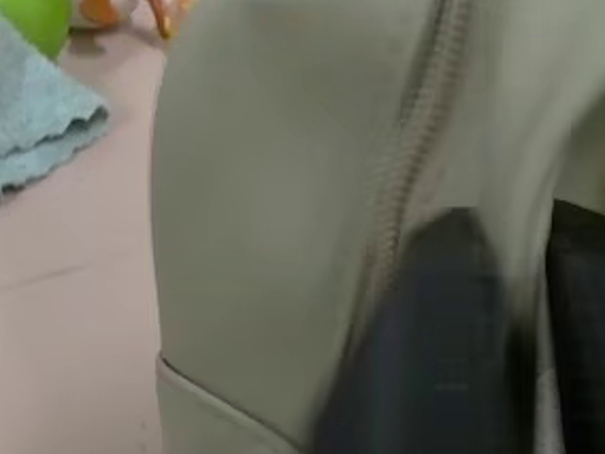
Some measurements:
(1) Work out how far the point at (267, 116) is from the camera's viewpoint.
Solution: 13.1 centimetres
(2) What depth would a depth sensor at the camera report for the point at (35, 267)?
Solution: 29.7 centimetres
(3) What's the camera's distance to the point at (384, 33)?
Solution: 11.3 centimetres
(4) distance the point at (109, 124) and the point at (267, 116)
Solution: 26.2 centimetres
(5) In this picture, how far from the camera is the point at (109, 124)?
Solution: 38.0 centimetres
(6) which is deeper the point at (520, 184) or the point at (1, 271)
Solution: the point at (1, 271)
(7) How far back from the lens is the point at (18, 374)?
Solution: 25.4 centimetres
